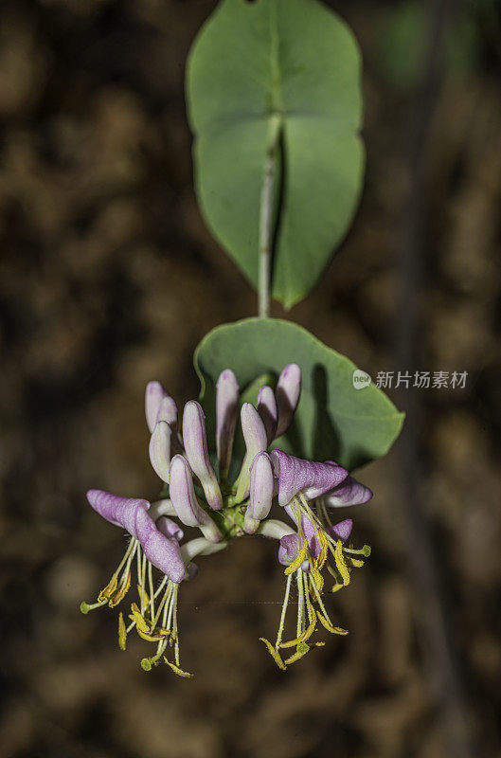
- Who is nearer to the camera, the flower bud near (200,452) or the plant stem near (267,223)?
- The flower bud
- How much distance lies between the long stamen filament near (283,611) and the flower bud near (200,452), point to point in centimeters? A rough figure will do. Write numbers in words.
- Two centimetres
